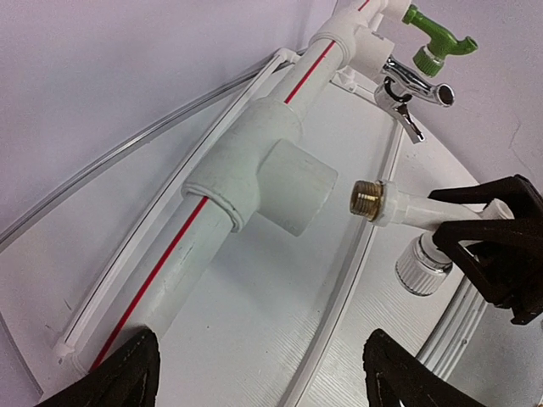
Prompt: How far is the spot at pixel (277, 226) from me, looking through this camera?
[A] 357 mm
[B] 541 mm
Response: [B] 541 mm

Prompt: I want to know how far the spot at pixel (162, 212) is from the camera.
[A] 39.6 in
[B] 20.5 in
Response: [B] 20.5 in

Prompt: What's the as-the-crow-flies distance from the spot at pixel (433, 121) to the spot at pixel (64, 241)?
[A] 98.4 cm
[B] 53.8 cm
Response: [A] 98.4 cm

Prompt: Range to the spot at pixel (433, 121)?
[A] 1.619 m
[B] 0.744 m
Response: [B] 0.744 m

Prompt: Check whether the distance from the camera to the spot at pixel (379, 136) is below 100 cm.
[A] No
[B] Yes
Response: [B] Yes

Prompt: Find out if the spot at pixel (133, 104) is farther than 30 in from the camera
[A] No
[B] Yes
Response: [A] No

